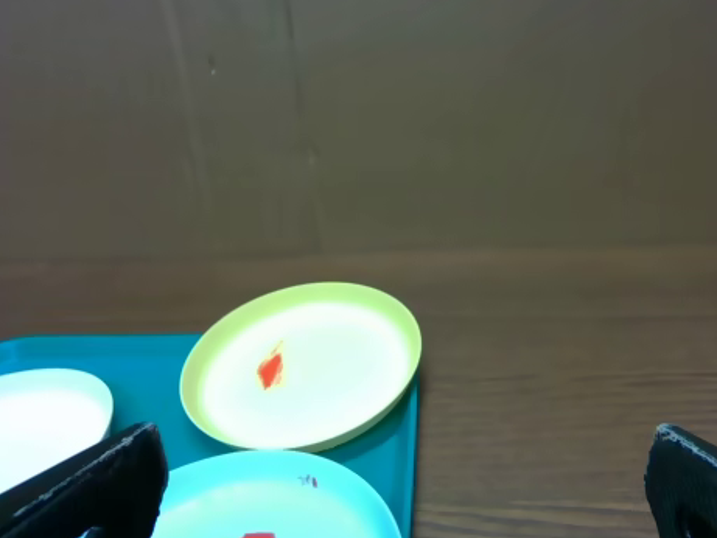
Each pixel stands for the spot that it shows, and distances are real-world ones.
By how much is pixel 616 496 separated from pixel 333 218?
462mm

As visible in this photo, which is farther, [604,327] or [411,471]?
[604,327]

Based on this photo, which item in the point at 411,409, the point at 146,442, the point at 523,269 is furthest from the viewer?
the point at 523,269

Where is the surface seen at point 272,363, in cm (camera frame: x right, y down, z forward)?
(-6.9, 7.7, 42.2)

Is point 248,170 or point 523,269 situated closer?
point 523,269

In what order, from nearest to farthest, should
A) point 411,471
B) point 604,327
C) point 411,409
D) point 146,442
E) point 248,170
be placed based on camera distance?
point 146,442 < point 411,471 < point 411,409 < point 604,327 < point 248,170

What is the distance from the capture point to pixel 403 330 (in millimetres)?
410

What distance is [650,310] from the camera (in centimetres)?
44.4

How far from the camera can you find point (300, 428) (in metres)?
0.355

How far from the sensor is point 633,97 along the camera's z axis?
0.534m

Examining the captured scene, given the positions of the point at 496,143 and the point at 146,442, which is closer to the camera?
the point at 146,442

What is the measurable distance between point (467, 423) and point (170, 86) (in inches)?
20.54

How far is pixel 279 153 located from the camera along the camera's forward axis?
633 mm

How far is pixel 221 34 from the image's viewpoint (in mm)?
587

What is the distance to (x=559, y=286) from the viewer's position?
50.3 cm

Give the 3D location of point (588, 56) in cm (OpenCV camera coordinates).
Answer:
(25.1, -23.2, 52.6)

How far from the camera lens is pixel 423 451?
330 mm

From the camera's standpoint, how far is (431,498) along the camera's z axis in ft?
0.973

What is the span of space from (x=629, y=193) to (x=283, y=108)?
42.6 centimetres

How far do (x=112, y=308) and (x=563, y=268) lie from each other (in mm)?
499

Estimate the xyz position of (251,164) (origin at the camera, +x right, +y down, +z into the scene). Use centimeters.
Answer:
(-13.2, -13.1, 64.5)

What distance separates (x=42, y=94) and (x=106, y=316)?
30.6 cm

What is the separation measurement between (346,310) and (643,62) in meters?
0.416
